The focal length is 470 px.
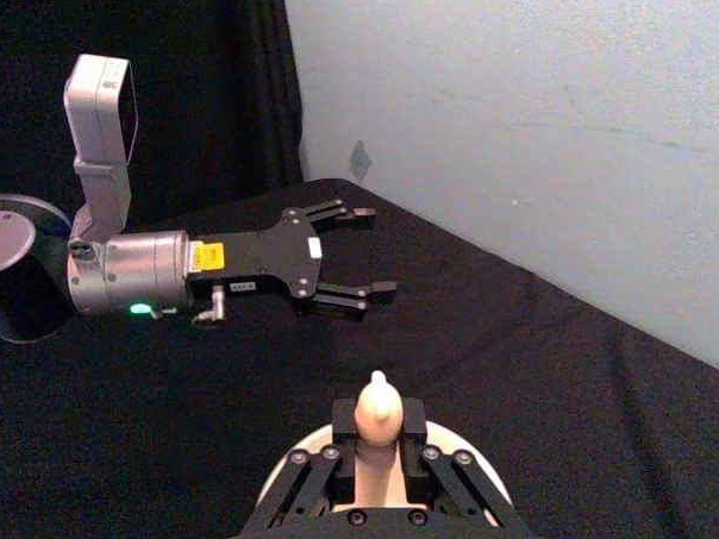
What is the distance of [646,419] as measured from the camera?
35.9 centimetres

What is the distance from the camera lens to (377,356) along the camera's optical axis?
0.442 meters

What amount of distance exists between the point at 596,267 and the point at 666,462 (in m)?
0.204

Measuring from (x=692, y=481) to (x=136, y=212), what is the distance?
2.922ft

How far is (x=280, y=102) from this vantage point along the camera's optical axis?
895 millimetres

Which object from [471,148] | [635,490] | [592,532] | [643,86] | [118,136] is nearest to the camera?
[118,136]

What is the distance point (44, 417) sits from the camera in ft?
1.281

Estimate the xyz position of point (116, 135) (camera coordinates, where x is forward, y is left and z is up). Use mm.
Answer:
(226, 119, 66)

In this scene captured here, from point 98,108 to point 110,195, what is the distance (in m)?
0.061

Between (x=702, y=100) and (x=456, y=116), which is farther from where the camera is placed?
(x=456, y=116)

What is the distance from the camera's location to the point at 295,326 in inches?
19.27

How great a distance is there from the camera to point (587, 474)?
323mm

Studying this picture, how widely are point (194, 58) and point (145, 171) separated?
0.223 m

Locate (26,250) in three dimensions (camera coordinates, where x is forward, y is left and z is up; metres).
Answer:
(0.276, 0.199, 0.011)

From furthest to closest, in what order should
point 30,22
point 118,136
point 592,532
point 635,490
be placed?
point 30,22 > point 635,490 > point 592,532 > point 118,136

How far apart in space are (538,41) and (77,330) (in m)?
0.557

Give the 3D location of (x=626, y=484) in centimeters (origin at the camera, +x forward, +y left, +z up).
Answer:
(31.5, -17.9, -14.5)

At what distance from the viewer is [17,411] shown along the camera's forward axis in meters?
0.396

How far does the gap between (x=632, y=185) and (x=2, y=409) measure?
584 mm

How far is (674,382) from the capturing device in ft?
1.269

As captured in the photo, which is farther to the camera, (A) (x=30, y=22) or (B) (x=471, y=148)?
(A) (x=30, y=22)

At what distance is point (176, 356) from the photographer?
17.98 inches
